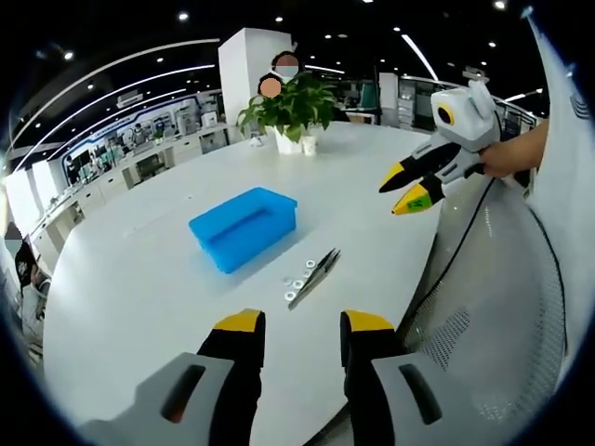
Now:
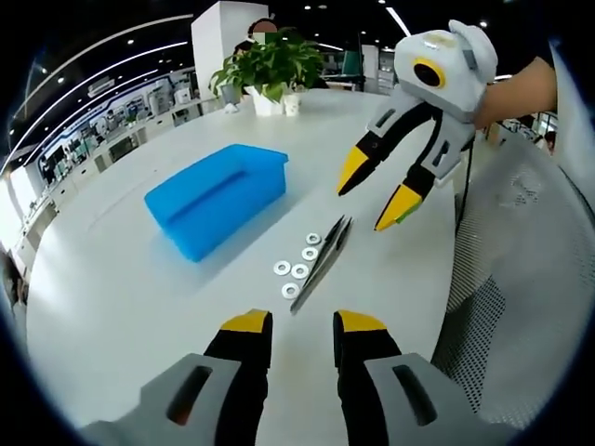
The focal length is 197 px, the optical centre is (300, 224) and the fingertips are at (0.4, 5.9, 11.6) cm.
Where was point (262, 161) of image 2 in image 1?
[278, 204]
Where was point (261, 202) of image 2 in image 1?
[276, 236]
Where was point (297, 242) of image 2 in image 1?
[300, 265]
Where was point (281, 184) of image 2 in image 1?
[291, 223]
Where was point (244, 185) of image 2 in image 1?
[264, 221]
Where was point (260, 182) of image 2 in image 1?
[276, 220]
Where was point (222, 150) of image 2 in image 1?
[248, 192]
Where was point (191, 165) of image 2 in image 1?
[225, 202]
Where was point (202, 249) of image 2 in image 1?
[232, 265]
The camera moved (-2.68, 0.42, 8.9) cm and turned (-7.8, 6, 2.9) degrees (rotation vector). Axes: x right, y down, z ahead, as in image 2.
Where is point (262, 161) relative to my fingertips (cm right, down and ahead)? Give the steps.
In image 1: (278, 204)
Lens distortion: too large to triangulate
Depth by eye ≈ 26.4 cm
Right of the camera ≈ -5.4 cm
Down from the camera ≈ -8.9 cm
Offset = (right, down, depth) − fingertips = (-5.4, -8.9, 26.4) − (0.4, 5.9, 11.6) = (-5.8, -14.8, 14.8) cm
Between the fingers? no
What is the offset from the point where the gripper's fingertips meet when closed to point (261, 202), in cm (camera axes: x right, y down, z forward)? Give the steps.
In image 1: (276, 236)
Lens distortion: small
Without the rotation = (276, 236) rotated by (7.8, -6, -2.9) degrees = (255, 211)
Shift in y = 211 − 202 = 9 px, too small to triangulate
Depth by eye ≈ 23.4 cm
Right of the camera ≈ -4.8 cm
Down from the camera ≈ -2.7 cm
Offset = (right, down, depth) − fingertips = (-4.8, -2.7, 23.4) − (0.4, 5.9, 11.6) = (-5.2, -8.6, 11.8) cm
Between the fingers? no
